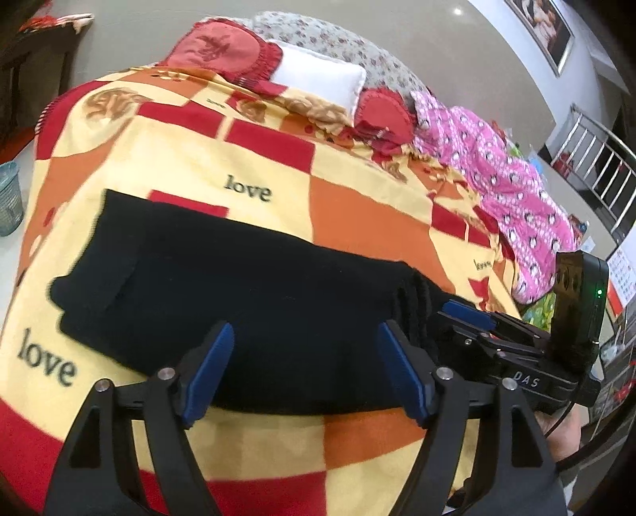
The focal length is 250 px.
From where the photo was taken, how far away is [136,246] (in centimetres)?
13.4

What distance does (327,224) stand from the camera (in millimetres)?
279

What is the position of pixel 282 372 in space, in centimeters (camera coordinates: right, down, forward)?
(-1.4, 6.8, 13.6)

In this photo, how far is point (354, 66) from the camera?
0.699m

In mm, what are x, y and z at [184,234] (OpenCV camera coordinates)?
(-85, -18, 157)

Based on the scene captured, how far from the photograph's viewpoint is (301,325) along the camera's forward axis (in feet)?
0.532

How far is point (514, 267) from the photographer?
609 millimetres

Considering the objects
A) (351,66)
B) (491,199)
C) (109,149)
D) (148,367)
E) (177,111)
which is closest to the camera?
(148,367)

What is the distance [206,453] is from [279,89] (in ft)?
2.663

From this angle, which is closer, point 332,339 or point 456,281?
point 332,339

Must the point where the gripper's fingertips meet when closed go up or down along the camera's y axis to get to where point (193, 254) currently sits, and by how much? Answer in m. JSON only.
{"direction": "up", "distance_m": 0.038}

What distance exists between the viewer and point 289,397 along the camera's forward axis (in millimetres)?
130

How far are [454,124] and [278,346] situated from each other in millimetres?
1384

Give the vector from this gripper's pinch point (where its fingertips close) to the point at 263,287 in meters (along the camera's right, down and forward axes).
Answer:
(-0.028, -0.015, 0.035)

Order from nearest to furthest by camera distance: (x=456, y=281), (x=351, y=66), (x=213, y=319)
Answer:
(x=213, y=319)
(x=456, y=281)
(x=351, y=66)

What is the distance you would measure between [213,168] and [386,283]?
225mm

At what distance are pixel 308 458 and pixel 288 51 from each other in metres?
0.982

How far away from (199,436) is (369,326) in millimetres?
147

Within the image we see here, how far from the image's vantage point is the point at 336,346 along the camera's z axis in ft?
0.537

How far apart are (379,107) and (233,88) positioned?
1.742ft

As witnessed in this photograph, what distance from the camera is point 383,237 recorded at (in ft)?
1.031

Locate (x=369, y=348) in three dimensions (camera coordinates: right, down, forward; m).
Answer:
(0.049, 0.068, 0.174)

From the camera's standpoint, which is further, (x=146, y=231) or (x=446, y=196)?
(x=446, y=196)

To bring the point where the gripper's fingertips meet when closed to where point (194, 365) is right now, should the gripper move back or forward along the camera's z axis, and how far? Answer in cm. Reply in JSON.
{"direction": "back", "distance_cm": 5.5}

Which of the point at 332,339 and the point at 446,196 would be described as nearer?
the point at 332,339

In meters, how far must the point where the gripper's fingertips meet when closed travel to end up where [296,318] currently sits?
0.034

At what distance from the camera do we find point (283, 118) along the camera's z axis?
66.1 cm
